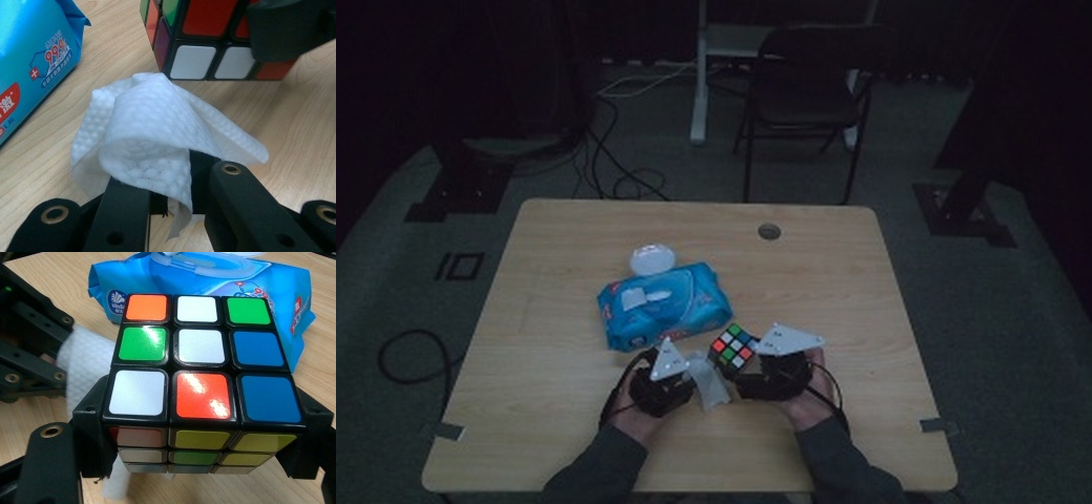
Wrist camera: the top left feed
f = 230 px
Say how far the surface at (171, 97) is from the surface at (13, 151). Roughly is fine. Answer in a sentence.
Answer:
The distance separating the surface at (171, 97) and the surface at (13, 151) is roughly 11 cm.
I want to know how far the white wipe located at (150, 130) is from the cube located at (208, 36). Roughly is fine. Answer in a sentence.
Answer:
Between the white wipe located at (150, 130) and the cube located at (208, 36), the distance is 4 cm.
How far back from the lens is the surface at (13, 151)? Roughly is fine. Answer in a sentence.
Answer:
Seen from the camera, the surface at (13, 151) lies at a depth of 13 cm.
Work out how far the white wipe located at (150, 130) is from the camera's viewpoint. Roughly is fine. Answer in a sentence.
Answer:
The camera's distance to the white wipe located at (150, 130) comes out to 7 cm.
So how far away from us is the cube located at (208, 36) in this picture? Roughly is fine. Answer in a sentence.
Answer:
The estimated depth of the cube located at (208, 36) from the camera is 8 cm.
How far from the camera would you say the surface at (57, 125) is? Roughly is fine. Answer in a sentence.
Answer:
By my estimate, the surface at (57, 125) is 15 cm from the camera.
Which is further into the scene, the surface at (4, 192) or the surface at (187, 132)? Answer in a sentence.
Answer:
From the camera's viewpoint, the farther of the surface at (4, 192) and the surface at (187, 132) is the surface at (4, 192).
